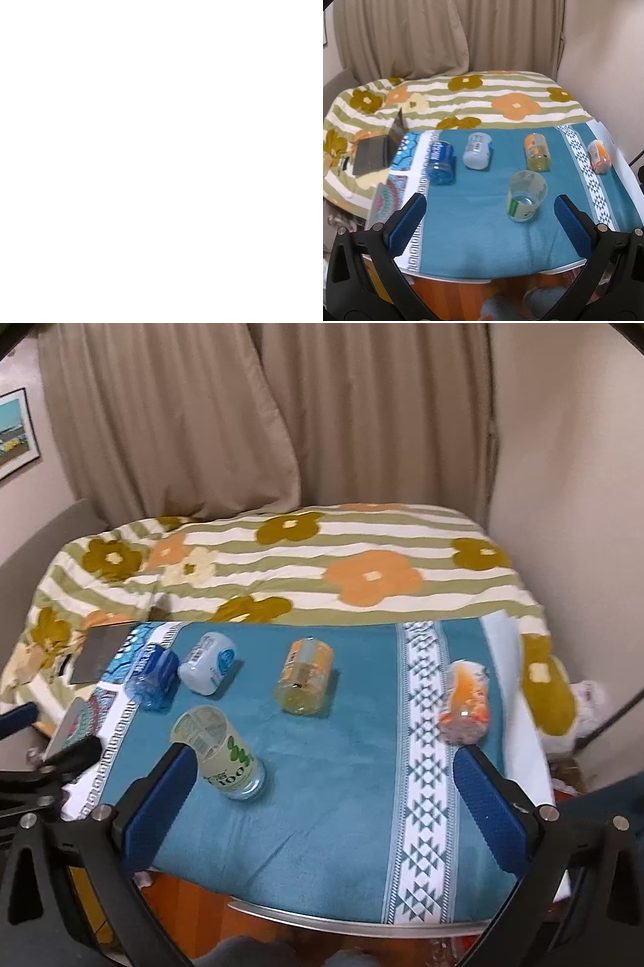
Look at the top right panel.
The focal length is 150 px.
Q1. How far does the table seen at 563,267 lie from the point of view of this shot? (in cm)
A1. 21.7 cm.

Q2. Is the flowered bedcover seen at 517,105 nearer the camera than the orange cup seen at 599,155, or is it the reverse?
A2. The orange cup.

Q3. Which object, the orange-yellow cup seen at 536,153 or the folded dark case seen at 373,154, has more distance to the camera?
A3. The folded dark case.

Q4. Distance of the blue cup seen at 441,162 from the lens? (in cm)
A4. 32.0 cm.

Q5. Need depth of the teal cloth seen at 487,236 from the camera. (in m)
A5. 0.277 m.

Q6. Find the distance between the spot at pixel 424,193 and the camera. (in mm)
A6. 338 mm.

